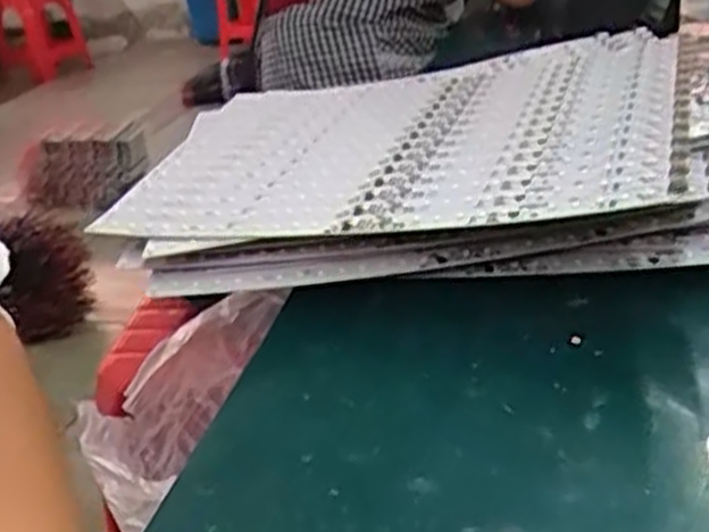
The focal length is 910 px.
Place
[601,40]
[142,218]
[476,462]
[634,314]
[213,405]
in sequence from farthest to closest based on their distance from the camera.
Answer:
[213,405]
[601,40]
[142,218]
[634,314]
[476,462]

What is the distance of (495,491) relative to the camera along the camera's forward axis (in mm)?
301

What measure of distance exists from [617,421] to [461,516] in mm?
76

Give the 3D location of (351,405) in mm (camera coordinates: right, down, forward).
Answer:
(-1, 55, 359)

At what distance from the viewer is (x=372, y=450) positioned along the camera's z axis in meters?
0.326

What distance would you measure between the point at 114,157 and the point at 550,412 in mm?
2657

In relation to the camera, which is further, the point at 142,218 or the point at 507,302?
the point at 142,218

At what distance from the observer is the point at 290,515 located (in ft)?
0.986

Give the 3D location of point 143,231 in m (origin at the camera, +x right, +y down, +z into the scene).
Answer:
(-0.106, -0.017, 0.457)

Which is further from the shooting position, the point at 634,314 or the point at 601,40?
the point at 601,40

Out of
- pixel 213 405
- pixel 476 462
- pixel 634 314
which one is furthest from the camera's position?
pixel 213 405

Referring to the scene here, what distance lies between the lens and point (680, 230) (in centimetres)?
42.7

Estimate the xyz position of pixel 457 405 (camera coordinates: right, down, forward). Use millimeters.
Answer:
(40, 54, 353)

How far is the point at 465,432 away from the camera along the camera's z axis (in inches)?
13.23

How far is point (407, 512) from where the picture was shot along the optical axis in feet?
0.967

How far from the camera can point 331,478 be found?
317 mm

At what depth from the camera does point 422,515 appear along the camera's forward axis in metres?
0.293

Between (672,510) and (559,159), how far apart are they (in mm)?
194

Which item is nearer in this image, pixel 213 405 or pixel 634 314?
pixel 634 314

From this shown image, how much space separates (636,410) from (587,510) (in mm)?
59

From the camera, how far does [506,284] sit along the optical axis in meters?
0.436

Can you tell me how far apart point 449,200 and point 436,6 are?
88.3 centimetres

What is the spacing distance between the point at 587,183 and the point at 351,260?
115 mm
